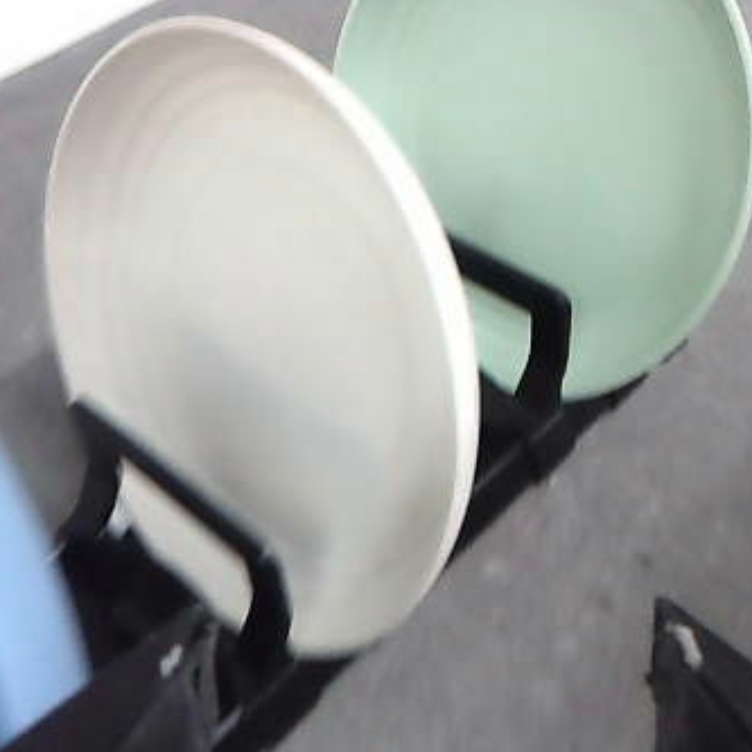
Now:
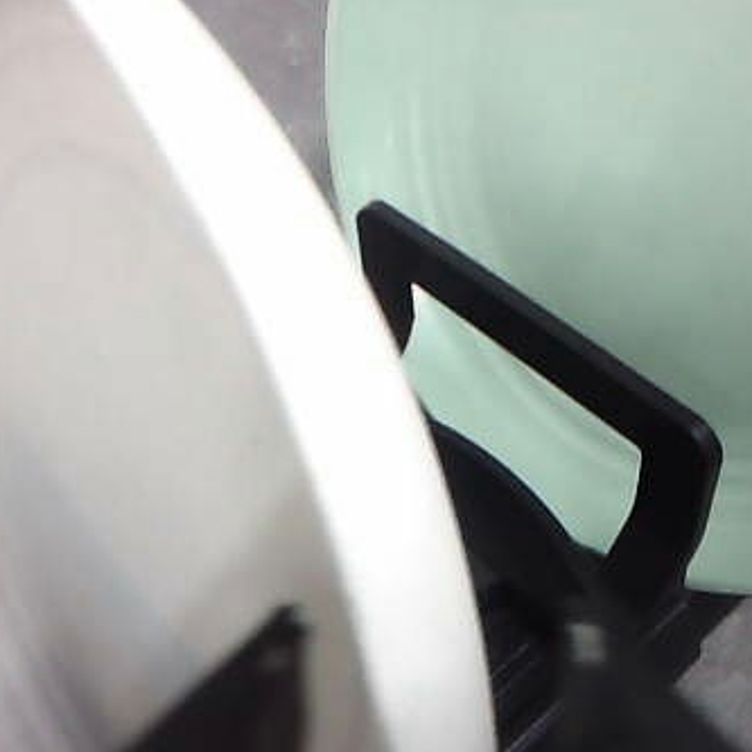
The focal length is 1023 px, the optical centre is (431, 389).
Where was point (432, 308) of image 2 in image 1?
hidden
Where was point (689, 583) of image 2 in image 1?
[563, 397]
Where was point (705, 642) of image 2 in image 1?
[578, 440]
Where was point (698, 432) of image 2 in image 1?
[557, 297]
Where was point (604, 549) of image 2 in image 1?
[514, 388]
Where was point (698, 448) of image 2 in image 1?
[557, 306]
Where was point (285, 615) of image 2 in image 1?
on the gripper
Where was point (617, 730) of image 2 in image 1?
on the gripper
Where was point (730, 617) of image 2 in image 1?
[591, 430]
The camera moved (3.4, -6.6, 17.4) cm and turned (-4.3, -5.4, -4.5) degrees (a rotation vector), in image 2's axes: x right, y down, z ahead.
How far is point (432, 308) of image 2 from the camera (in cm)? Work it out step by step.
In image 1: hidden, so can't triangulate
Depth: about 26.7 cm
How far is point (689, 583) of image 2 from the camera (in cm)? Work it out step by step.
In image 1: (563, 397)
Lens distortion: small
Corrected for the turn = (563, 397) rotated by (4.3, 5.4, 4.5) degrees = (665, 334)
Parallax in y = 334 - 583 = -249 px
Pixels from centre = 334 - 389 = -55 px
Depth = (focal length * move down - pixels from centre * move ahead) / parallax = (1023 * (-6.6) - (-55) * 17.4) / (-249) = (-6751.8 - (-957)) / (-249) = -5794.8 / (-249) = 23.3 cm
